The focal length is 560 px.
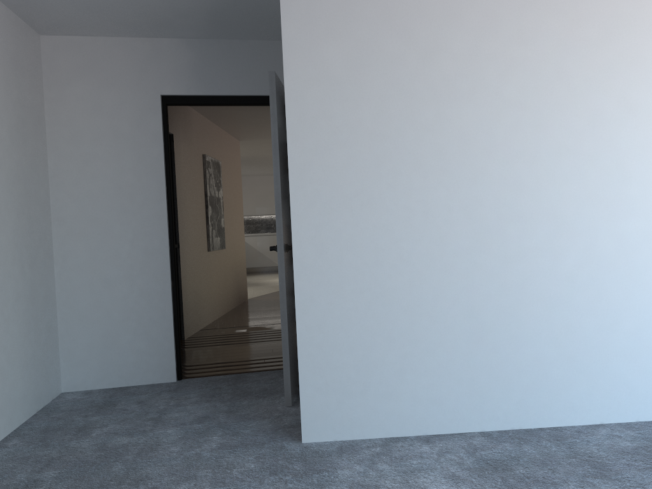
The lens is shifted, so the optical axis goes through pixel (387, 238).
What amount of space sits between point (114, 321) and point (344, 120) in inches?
95.8

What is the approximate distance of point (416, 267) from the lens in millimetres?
2831

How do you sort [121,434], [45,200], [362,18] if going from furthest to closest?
[45,200], [121,434], [362,18]

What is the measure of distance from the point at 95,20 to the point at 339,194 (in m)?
2.24

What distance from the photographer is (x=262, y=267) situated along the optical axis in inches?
563

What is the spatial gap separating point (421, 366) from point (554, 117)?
143 centimetres

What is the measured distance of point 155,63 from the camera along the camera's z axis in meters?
4.04

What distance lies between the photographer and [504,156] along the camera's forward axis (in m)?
2.84

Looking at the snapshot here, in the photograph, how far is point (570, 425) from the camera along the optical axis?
9.48ft

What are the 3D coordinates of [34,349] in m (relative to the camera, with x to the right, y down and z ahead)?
(-2.23, 0.70, 3.54)

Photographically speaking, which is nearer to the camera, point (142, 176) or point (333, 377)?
point (333, 377)

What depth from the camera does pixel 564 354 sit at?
2.88 meters

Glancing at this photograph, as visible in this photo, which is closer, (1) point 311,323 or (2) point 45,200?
(1) point 311,323

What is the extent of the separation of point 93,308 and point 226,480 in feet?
7.06

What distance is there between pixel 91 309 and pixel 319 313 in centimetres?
212

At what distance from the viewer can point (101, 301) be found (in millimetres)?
3991

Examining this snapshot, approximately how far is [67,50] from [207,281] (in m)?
3.30

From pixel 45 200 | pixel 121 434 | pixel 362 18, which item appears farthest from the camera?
pixel 45 200

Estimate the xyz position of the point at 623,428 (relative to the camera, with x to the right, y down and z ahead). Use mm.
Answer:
(1187, 956, 2819)

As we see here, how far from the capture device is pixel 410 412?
2.85 m

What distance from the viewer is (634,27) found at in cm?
286

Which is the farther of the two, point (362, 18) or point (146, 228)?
point (146, 228)

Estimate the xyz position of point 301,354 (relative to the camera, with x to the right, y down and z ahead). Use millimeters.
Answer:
(-433, 583, 2812)
